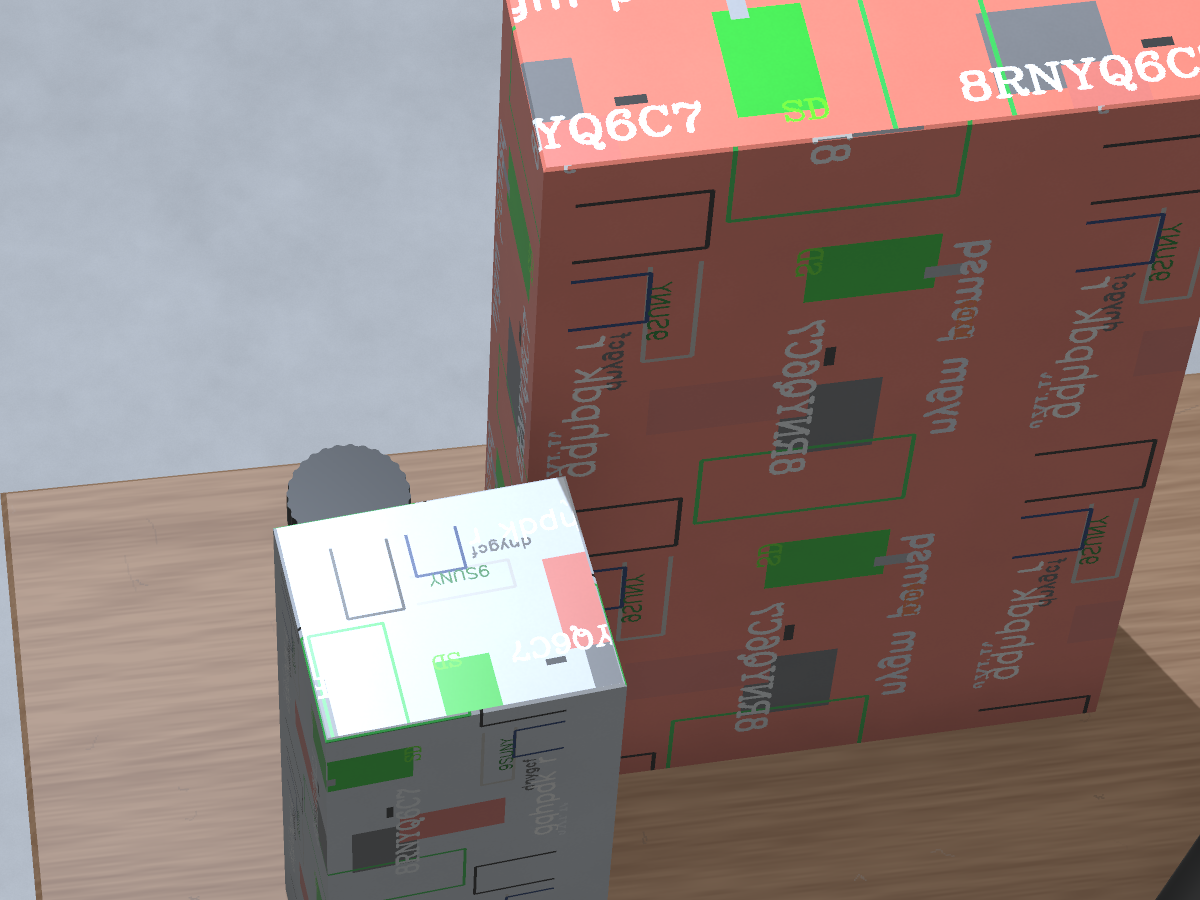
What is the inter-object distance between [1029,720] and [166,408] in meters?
1.170

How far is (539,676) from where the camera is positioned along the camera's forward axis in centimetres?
109.1

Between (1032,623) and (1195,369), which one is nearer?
(1032,623)

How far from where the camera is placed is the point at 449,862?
114.3 centimetres

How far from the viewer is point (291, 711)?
1.153 meters

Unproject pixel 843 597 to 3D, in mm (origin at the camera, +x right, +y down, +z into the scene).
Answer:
(71, 43, 1239)

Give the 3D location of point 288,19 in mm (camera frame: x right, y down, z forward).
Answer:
(-190, -263, 2590)

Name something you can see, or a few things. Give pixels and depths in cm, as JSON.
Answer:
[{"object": "box", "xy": [447, 702], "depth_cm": 108.5}]

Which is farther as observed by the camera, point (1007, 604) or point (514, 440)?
point (1007, 604)

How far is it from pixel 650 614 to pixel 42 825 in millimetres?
202

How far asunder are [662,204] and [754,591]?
190 mm

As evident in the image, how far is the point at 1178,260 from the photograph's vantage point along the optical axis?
1.130m

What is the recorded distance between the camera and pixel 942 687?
1.291 meters

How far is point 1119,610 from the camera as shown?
127.3 centimetres

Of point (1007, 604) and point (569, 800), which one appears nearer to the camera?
point (569, 800)

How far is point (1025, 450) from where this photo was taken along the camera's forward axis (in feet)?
3.911

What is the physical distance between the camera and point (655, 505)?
1.182 m

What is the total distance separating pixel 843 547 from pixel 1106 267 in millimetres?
135
